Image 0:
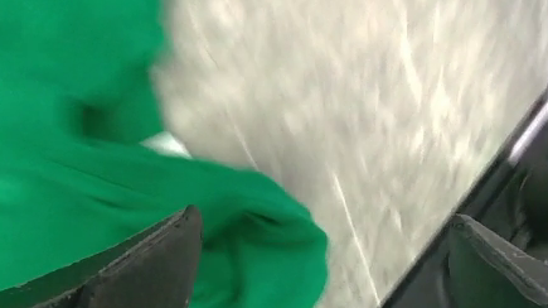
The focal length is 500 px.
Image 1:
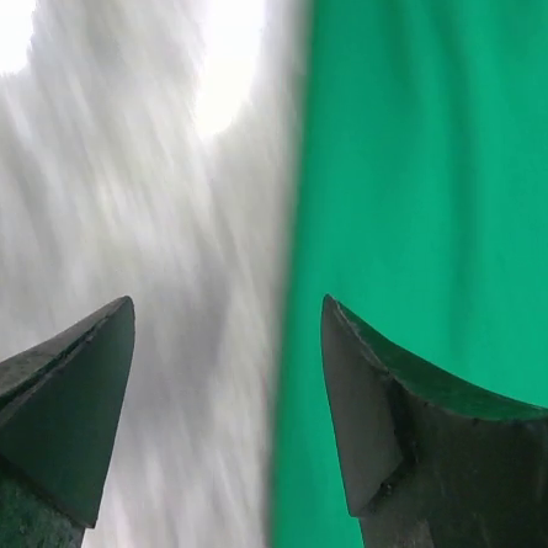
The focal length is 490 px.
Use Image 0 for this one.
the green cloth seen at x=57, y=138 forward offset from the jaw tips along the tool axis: 0.08 m
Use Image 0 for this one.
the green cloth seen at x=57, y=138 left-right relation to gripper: left
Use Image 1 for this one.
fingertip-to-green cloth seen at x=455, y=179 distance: 0.15 m
